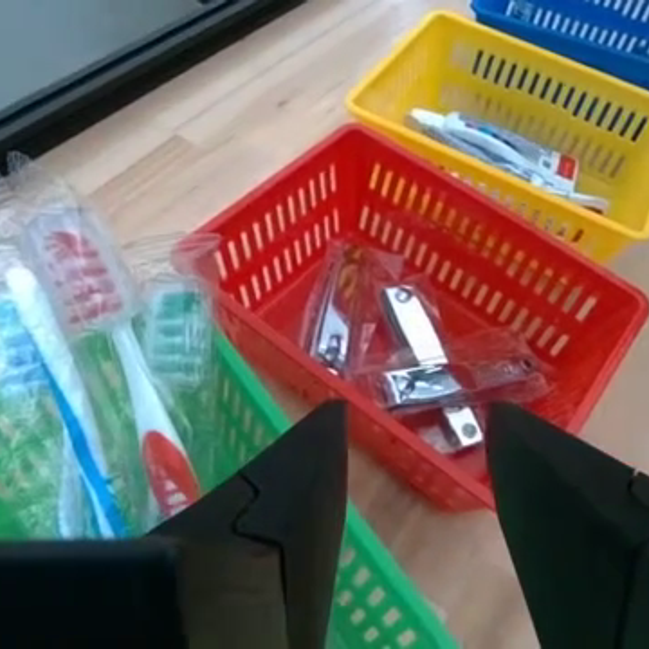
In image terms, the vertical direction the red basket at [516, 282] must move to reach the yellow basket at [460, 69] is up.
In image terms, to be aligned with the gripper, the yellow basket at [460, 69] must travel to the left.
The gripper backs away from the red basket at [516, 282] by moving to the left.
